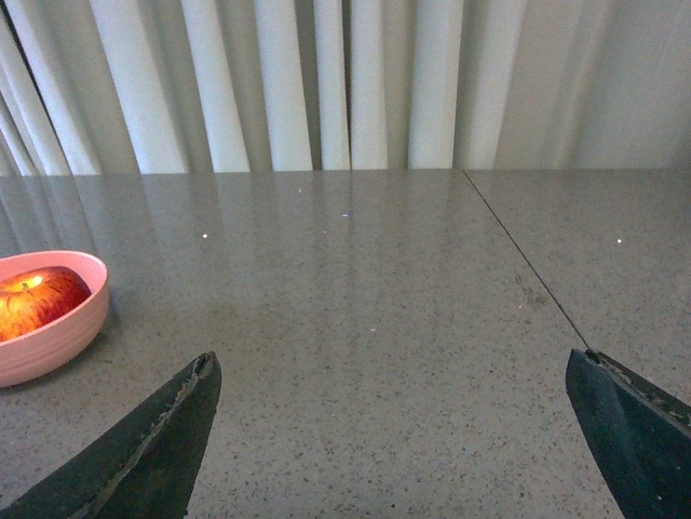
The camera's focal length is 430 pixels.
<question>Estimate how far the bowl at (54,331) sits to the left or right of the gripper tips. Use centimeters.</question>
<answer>For the bowl at (54,331): 19.8 cm left.</answer>
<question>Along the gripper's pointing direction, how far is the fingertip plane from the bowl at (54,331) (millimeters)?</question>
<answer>Looks like 142 mm.</answer>
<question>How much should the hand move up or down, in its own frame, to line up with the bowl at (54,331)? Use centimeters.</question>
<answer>It's 10.7 cm down.</answer>
